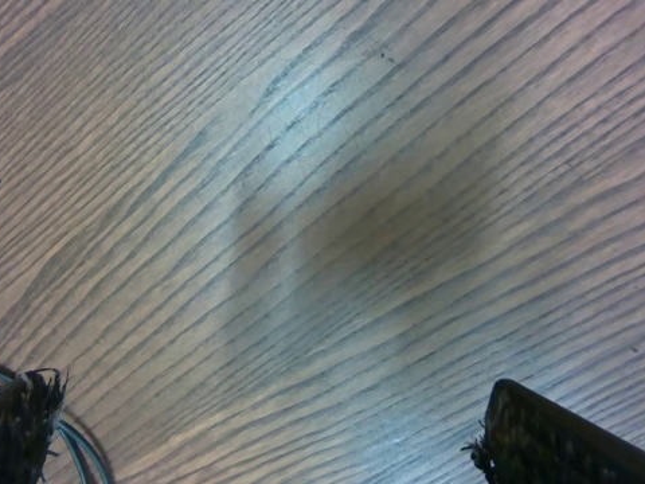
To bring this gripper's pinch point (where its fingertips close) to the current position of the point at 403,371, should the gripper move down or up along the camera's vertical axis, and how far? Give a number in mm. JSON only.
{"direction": "down", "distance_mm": 29}

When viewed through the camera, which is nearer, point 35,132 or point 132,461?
point 35,132

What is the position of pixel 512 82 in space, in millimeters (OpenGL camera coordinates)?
(79, 67, -191)

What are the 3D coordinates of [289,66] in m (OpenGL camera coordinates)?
(-0.015, 0.079, -0.195)

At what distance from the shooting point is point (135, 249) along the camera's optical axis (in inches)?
8.49

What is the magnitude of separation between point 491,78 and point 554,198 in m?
0.058

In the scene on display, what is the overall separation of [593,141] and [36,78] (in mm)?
258

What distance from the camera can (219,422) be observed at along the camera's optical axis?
0.230 m

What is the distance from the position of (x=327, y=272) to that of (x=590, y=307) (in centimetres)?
11.8

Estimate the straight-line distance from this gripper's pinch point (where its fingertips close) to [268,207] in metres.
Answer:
0.125

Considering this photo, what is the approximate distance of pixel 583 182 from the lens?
0.196 metres

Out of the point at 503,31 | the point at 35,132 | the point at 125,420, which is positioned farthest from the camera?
the point at 125,420

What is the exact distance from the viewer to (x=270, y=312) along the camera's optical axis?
21.7cm

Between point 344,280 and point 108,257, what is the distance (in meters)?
0.123

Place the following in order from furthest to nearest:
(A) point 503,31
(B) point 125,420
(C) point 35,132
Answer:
(B) point 125,420, (C) point 35,132, (A) point 503,31

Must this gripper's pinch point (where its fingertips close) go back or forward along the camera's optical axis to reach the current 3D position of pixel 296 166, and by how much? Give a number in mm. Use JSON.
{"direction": "forward", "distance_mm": 108}

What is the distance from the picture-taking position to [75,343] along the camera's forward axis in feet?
0.748

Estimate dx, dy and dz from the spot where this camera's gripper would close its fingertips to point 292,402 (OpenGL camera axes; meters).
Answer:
(-0.006, -0.049, -0.131)

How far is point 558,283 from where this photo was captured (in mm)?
205

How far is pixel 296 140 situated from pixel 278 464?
16.9 centimetres

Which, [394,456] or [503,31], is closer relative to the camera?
[503,31]

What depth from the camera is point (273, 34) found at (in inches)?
7.59

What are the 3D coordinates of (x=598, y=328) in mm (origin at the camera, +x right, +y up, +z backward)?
(123, -39, -208)

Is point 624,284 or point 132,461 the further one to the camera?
point 132,461

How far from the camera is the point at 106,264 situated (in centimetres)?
21.8

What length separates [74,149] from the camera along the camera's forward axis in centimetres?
20.8

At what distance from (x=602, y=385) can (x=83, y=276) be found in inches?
10.19
